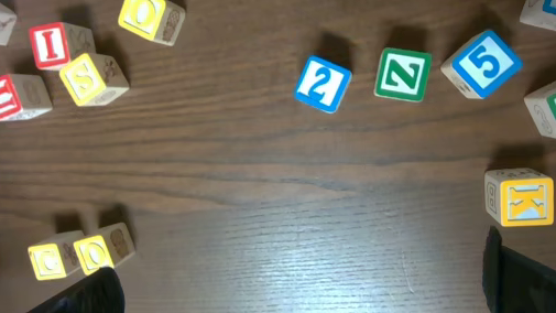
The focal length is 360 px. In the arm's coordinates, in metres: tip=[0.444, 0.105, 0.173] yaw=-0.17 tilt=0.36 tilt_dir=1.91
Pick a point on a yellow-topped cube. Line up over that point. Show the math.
Yellow-topped cube: at (518, 187)
Where the gripper would land: (337, 176)
Gap right in the picture: about 0.114 m
Gap up in the picture: about 0.002 m
Picture right, in the arm's axes = (cos(yaw), sin(yaw)) = (cos(-0.17), sin(-0.17)) = (0.986, -0.169)
Picture up, in the arm's axes = (-sin(yaw), cos(yaw)) = (0.169, 0.986)
Move = gap right * picture right + gap up * picture up = 0.114 * (0.986, -0.169) + 0.002 * (0.169, 0.986) = (0.113, -0.017) m
Target = tip + move = (0.444, 0.105) + (0.113, -0.017) = (0.557, 0.088) m
Distance to move = sqrt(0.113^2 + (-0.017)^2) = 0.114 m
Lined up to begin with (within 0.02 m)? 0.114 >= 0.02, so no
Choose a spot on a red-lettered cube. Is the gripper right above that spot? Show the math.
Red-lettered cube: at (60, 39)
Where the gripper would land: (337, 176)
Gap right in the picture: about -0.201 m
Gap up in the picture: about 0.101 m
Picture right, in the arm's axes = (cos(yaw), sin(yaw)) = (cos(-0.17), sin(-0.17)) = (0.986, -0.169)
Picture up, in the arm's axes = (-sin(yaw), cos(yaw)) = (0.169, 0.986)
Move = gap right * picture right + gap up * picture up = -0.201 * (0.986, -0.169) + 0.101 * (0.169, 0.986) = (-0.181, 0.134) m
Target = tip + move = (0.444, 0.105) + (-0.181, 0.134) = (0.263, 0.239) m
Distance to move = sqrt((-0.181)^2 + 0.134^2) = 0.225 m
Lined up (within 0.02 m)? 0.225 >= 0.02, so no
